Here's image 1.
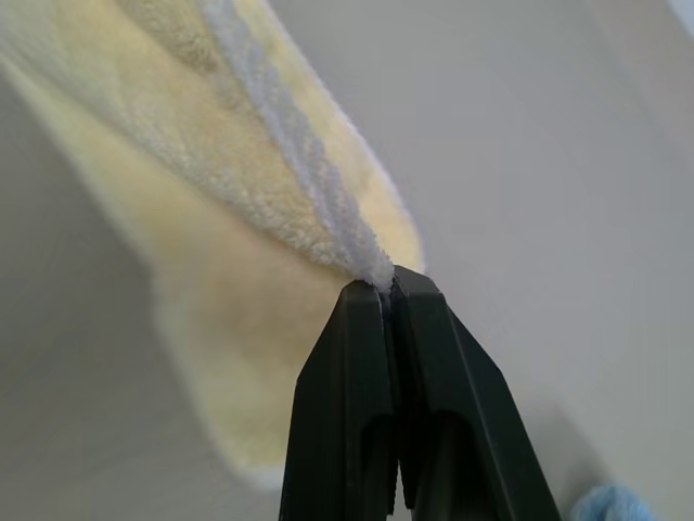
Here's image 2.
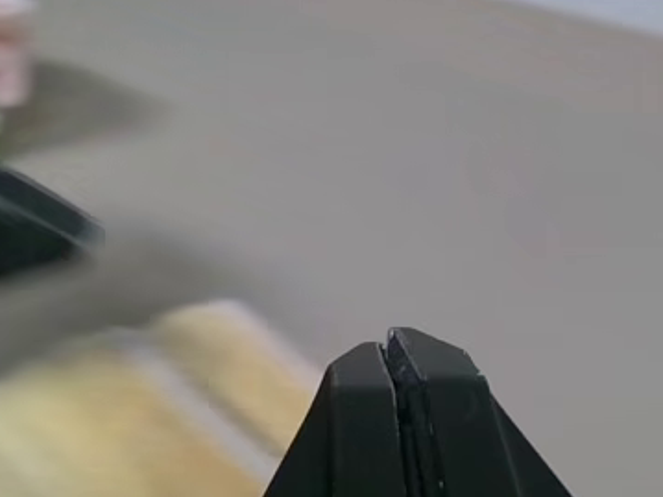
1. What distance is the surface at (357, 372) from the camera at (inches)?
3.2
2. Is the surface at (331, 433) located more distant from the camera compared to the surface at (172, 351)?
nope
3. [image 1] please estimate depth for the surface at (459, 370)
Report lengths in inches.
2.5
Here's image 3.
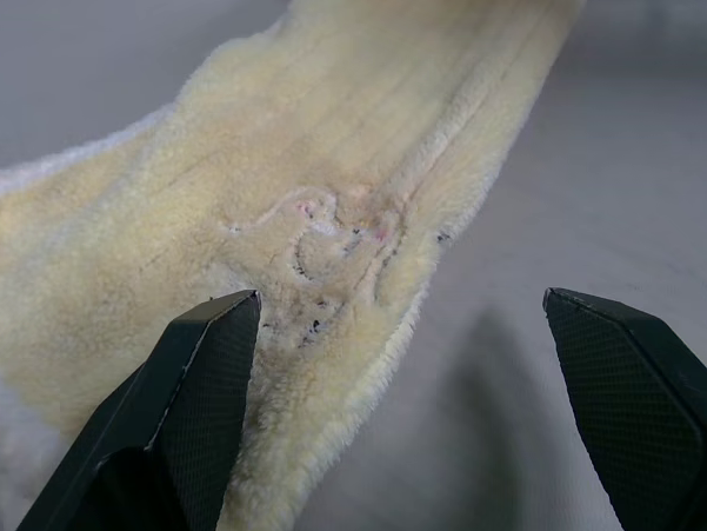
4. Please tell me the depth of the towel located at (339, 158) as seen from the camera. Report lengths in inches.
5.7
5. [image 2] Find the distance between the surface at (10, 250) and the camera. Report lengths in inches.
6.8
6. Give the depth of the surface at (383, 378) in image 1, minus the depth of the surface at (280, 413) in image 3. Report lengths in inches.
-1.1
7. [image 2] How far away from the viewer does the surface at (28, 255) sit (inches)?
6.9
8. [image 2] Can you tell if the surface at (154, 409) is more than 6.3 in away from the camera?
yep
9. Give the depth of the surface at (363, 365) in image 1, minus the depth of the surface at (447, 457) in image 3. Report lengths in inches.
-1.2
